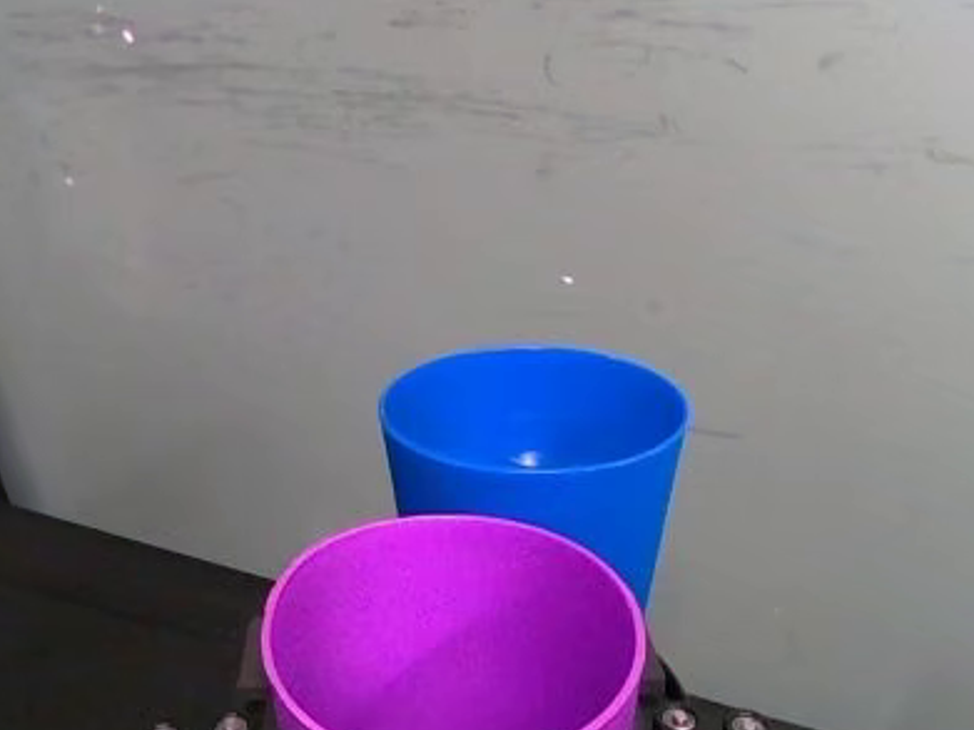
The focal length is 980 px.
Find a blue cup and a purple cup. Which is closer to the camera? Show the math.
Blue cup: pixel (561, 439), depth ≈ 22.8 cm
Purple cup: pixel (452, 654), depth ≈ 16.0 cm
Compare the depths: 16.0 < 22.8
Closer to the camera: purple cup
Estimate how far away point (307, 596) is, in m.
0.15
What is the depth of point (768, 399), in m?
0.57
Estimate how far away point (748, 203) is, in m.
0.53
